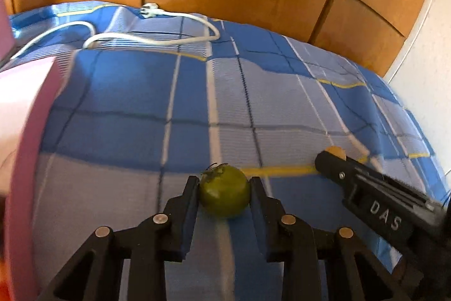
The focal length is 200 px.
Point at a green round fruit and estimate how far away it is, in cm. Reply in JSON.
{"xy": [224, 185], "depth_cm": 10.2}
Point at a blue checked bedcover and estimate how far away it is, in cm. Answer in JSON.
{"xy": [259, 100], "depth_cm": 20.6}
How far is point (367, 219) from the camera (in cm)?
6.7
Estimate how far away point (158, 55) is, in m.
0.212
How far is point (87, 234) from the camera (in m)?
0.087
